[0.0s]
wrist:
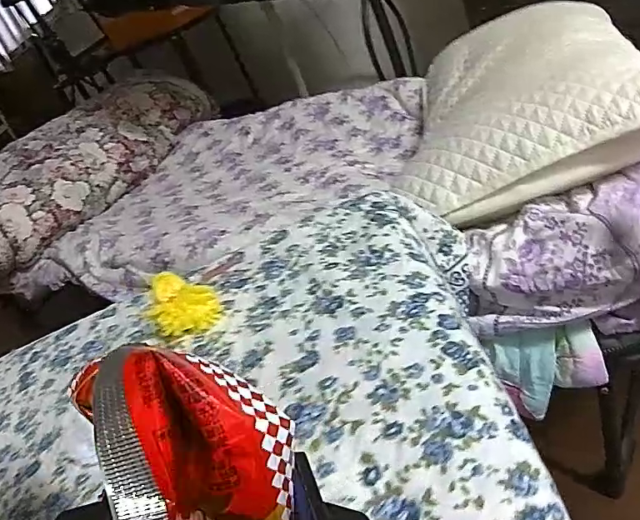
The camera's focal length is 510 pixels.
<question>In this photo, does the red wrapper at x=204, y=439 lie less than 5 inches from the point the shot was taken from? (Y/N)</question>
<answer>Y</answer>
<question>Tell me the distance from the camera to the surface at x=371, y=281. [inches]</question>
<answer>around 13.6 inches</answer>
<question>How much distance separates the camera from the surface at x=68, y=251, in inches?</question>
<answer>around 41.8 inches</answer>
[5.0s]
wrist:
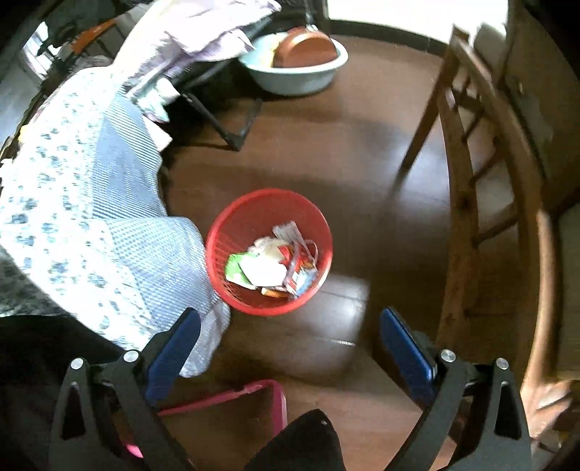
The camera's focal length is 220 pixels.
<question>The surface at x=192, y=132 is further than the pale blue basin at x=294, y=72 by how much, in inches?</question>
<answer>around 7.2 inches</answer>
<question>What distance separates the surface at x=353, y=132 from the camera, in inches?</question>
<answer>around 24.1 inches</answer>
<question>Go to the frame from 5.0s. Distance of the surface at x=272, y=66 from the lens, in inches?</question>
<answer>around 22.3 inches</answer>
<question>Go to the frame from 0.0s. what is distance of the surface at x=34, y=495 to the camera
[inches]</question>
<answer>around 10.8 inches</answer>
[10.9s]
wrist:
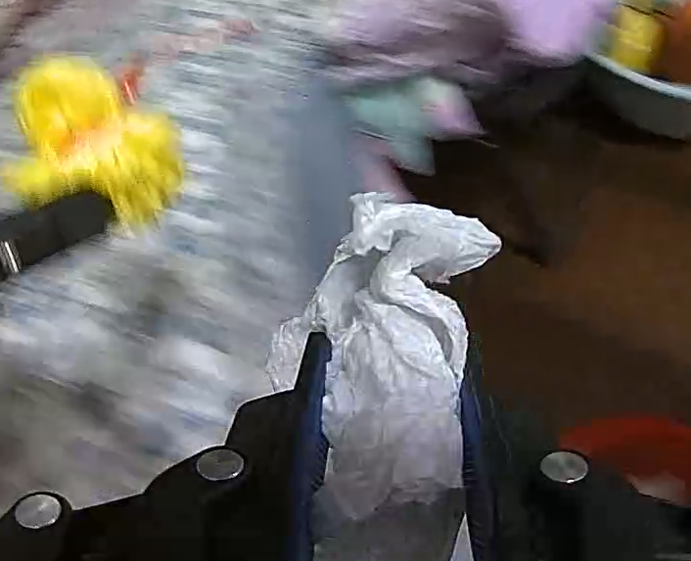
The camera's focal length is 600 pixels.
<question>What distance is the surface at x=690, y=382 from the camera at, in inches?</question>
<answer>around 25.4 inches</answer>
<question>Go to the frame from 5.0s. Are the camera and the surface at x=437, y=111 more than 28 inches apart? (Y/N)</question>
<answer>N</answer>
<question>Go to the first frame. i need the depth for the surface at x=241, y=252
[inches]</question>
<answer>around 17.4 inches</answer>
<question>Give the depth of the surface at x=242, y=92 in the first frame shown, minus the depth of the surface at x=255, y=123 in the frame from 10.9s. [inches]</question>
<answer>55.6 inches</answer>
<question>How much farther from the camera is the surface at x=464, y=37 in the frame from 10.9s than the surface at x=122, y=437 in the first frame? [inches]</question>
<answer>17.2 inches</answer>
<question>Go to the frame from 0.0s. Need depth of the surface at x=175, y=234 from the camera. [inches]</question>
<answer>around 34.5 inches</answer>
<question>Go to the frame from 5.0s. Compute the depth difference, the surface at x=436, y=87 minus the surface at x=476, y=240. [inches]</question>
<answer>around 4.0 inches</answer>
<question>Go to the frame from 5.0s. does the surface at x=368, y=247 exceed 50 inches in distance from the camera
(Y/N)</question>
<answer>N</answer>
